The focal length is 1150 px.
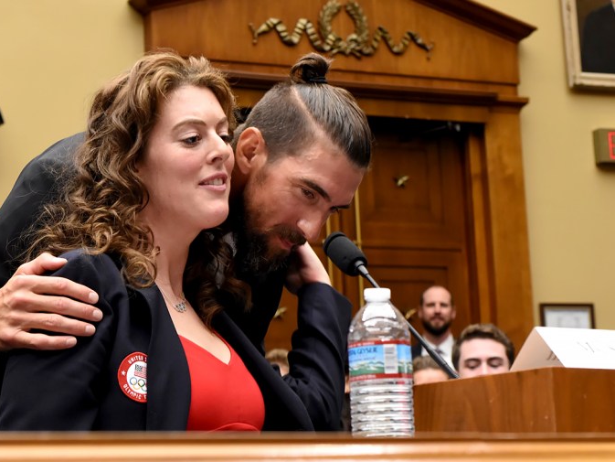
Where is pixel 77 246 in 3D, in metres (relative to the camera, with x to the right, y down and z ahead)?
(-0.40, 0.03, 1.99)

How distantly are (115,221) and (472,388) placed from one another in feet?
2.25

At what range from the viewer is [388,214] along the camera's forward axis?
21.8ft

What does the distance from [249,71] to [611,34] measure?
2351 mm

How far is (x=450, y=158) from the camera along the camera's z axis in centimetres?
686

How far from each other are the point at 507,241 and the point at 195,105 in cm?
474

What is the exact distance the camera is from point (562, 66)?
694 cm

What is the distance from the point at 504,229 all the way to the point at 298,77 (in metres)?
4.05

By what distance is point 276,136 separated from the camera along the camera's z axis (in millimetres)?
2610

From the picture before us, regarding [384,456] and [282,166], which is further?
[282,166]

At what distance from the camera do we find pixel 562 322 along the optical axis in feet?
22.0

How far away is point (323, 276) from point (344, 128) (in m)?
0.33

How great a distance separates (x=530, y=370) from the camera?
5.88ft

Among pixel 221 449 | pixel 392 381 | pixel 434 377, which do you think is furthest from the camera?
pixel 434 377

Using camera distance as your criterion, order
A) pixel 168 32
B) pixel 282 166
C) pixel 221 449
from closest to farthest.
pixel 221 449
pixel 282 166
pixel 168 32

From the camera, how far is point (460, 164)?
6.87 meters

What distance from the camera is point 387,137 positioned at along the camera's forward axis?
22.0 feet

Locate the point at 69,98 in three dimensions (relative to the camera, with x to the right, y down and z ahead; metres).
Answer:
(-1.21, -0.67, 5.82)

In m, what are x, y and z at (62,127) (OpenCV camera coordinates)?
(-1.24, -0.52, 5.78)

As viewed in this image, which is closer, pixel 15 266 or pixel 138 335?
pixel 138 335

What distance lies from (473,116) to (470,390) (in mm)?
4937

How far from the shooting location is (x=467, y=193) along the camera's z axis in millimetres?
6830

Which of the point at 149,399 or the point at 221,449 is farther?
the point at 149,399
